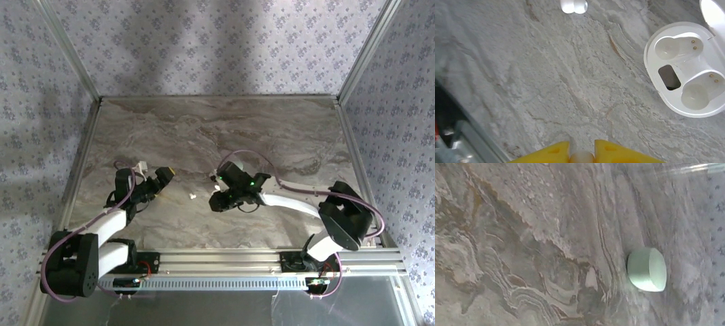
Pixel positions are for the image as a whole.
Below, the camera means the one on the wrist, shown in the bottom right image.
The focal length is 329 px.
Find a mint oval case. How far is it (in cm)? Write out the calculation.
Pixel: (647, 269)
Opposite edges: (646, 246), (646, 291)
Apparent span = 291 - 246 = 45 px
Real span ≈ 4.6 cm
Depth = focal length × real span / apparent span = 329 × 4.6 / 45 = 33.6 cm
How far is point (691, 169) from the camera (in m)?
0.66
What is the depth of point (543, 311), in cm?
21.2
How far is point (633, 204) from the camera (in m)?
0.36
